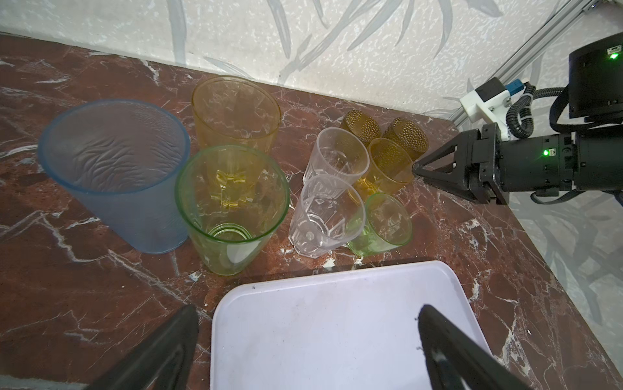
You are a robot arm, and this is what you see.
end effector lateral offset to the blue-grey tumbler @ (x=111, y=169) (mm):
left by 183
depth reading for the blue-grey tumbler @ (x=111, y=169) (mm):
201
gripper line to the blue-grey tumbler @ (x=111, y=169), vertical (wrist cam) (mm):
up by 16
